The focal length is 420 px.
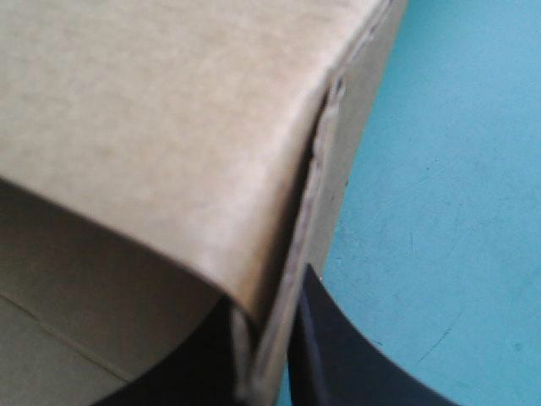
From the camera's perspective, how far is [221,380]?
0.07 m

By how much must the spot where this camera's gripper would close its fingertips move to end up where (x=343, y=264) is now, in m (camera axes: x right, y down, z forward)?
(0.043, 0.016, 0.127)

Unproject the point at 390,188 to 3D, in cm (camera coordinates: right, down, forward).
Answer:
(8.0, 0.3, 27.8)

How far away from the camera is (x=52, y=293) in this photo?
0.23 meters

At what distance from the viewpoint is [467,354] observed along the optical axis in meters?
0.22

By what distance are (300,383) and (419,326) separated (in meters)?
0.17

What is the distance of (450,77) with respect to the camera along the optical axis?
32.9 cm

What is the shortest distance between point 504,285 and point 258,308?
20.5 cm

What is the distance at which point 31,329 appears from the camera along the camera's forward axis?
0.745 ft

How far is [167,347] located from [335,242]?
0.11m

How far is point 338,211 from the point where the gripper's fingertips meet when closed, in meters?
0.14

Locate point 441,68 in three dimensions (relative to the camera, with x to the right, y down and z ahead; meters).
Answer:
(0.136, -0.091, 0.333)

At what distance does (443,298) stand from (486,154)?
112 mm

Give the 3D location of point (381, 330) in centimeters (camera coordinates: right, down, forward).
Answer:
(6.1, 8.1, 23.0)

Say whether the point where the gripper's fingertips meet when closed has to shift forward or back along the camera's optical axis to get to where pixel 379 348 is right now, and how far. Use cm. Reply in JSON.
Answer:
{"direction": "forward", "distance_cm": 10.4}

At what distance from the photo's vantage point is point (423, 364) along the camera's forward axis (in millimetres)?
222

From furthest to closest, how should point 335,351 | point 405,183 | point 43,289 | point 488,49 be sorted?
point 488,49 → point 405,183 → point 43,289 → point 335,351

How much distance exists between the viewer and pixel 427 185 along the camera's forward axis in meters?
0.28

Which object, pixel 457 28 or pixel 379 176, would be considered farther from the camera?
pixel 457 28

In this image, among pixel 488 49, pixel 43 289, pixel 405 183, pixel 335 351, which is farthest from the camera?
pixel 488 49

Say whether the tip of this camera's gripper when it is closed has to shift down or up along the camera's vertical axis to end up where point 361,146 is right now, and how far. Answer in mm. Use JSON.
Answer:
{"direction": "up", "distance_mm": 58}

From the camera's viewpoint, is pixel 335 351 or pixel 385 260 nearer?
pixel 335 351

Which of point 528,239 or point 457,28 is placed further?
point 457,28

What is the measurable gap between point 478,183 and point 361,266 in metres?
0.10

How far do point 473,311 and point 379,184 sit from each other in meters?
0.09

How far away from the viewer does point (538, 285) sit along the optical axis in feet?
0.80

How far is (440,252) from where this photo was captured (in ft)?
0.83
